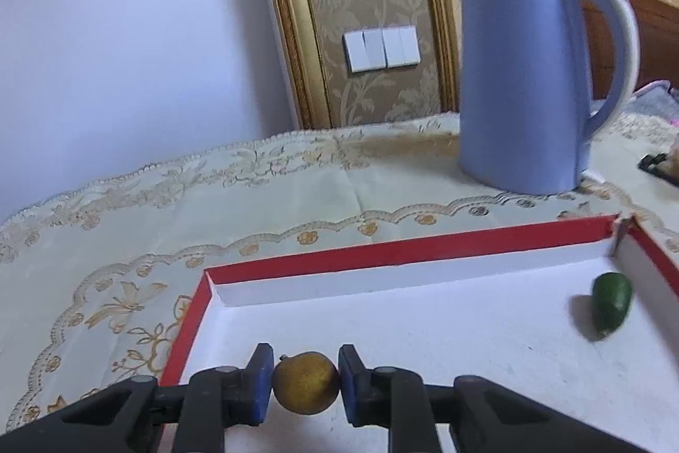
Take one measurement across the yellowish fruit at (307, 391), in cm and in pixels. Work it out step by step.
True size ≈ 2.2 cm
Endpoints: (299, 354), (313, 414)
Size in the image = sqrt((313 - 299)^2 + (414 - 354)^2) = 62 px
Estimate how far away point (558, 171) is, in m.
0.313
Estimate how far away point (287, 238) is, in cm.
34.0
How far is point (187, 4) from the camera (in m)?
0.698
